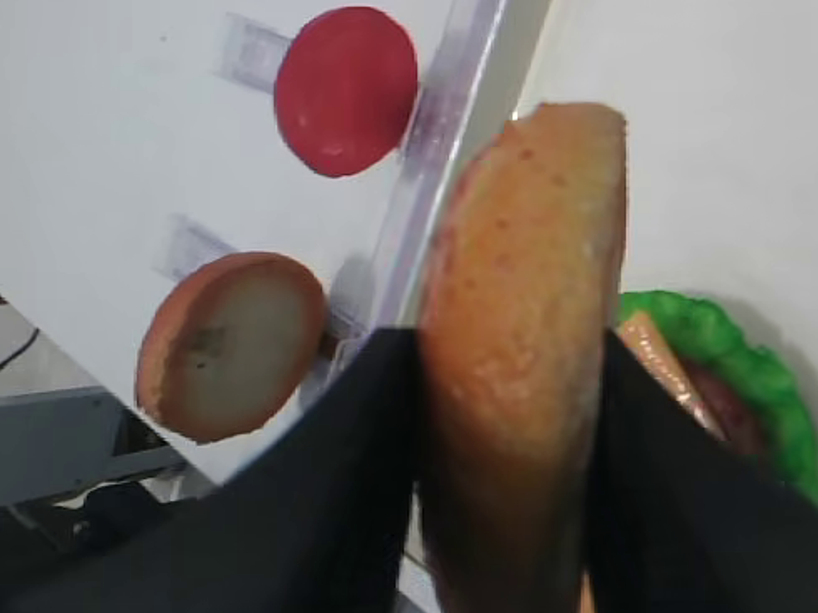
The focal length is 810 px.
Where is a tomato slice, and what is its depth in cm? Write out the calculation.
Position in the image: (344, 91)
Edge pixels: (316, 173), (374, 9)
Apparent span = √((374 - 316)² + (173 - 9)²) = 174 px
Actual span ≈ 8.0 cm
Distance = focal length · actual span / apparent span = 810 · 8.0 / 174 = 37.2 cm
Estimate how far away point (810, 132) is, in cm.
31.1
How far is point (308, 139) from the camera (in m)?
0.362
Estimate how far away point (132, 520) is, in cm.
51.6
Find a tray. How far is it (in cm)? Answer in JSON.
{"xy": [742, 91], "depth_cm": 32.6}
